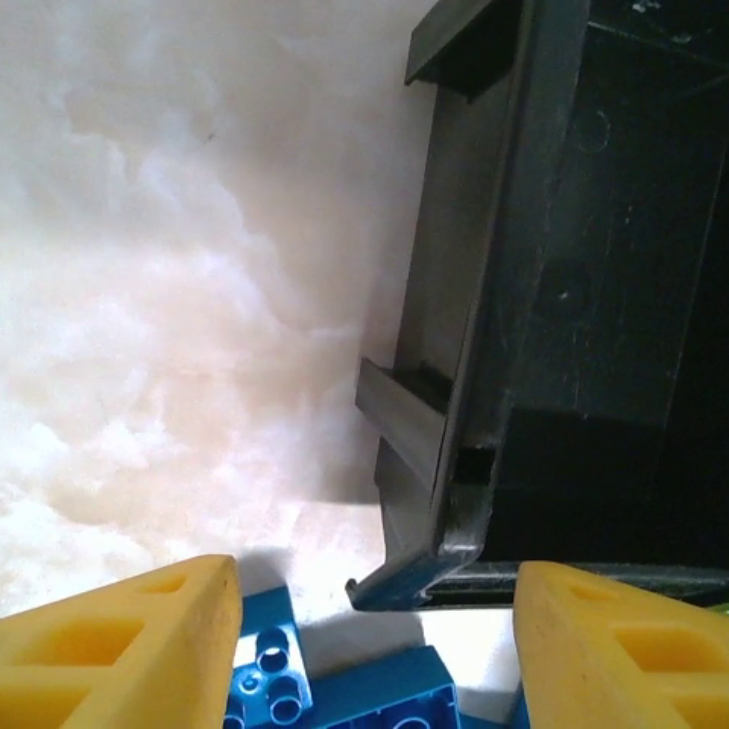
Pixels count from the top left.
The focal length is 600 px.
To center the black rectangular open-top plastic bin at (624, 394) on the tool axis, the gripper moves 81 mm right and 21 mm down.
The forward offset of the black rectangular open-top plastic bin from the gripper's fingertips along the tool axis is 103 mm.
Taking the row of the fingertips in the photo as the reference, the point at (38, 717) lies below it.
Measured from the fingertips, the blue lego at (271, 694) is 95 mm away.
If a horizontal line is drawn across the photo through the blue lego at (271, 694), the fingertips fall above it.
